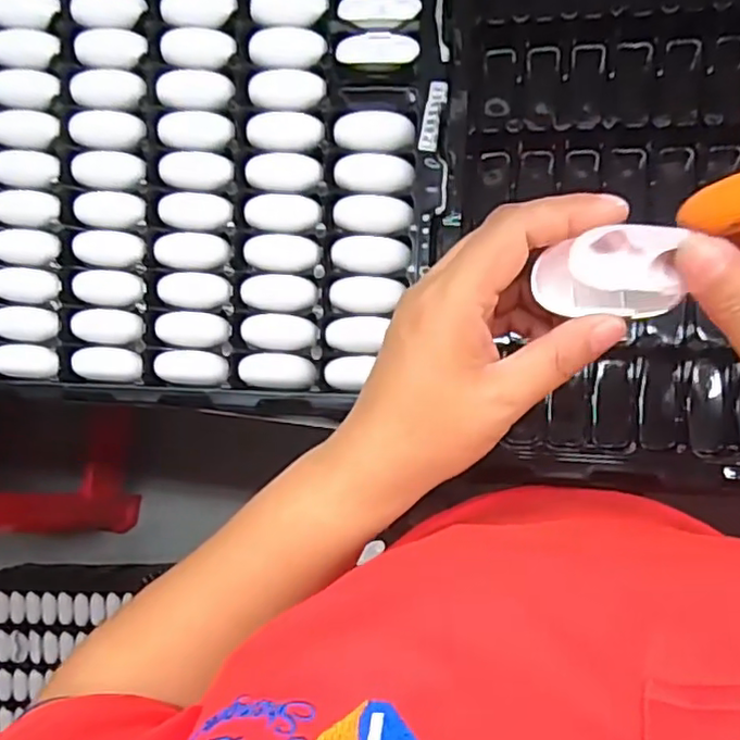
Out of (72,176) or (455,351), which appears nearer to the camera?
(455,351)

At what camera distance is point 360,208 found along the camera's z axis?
1.834ft

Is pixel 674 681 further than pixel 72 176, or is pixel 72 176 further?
pixel 72 176

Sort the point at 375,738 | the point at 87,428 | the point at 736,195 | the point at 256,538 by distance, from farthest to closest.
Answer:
1. the point at 87,428
2. the point at 256,538
3. the point at 736,195
4. the point at 375,738

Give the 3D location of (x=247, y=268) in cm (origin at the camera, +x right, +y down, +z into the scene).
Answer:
(-9.7, -7.7, 56.9)

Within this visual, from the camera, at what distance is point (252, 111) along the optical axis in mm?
574

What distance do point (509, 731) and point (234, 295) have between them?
17.68 inches

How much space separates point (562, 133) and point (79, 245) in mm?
384

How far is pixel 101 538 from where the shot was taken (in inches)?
56.76

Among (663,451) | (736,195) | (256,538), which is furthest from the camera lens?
(663,451)

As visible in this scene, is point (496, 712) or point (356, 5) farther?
point (356, 5)

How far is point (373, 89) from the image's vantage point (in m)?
0.580

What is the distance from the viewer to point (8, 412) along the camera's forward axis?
103.7 cm

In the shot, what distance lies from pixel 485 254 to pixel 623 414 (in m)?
0.260

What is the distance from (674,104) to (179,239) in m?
0.379

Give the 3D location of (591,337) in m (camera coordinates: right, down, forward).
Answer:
(0.087, -0.012, 0.268)

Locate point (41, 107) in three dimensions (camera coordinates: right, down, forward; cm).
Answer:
(-26.0, -20.3, 59.3)

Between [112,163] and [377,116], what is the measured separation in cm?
21.5

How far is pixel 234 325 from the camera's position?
1.838ft

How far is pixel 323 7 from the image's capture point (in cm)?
56.9

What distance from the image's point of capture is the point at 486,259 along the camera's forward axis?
259mm

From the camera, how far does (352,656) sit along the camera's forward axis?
18.8 centimetres
